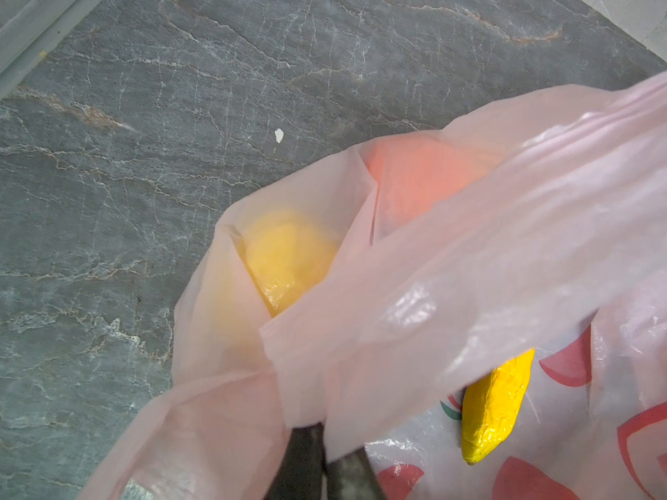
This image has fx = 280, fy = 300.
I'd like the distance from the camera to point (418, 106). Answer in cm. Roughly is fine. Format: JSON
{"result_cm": 23}
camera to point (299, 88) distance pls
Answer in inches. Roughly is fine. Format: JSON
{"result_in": 8}
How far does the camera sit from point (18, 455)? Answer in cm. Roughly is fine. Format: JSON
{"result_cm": 14}
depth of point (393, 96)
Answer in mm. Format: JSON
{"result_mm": 227}
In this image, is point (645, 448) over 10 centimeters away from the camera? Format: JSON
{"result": true}
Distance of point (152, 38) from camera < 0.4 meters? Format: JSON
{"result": true}
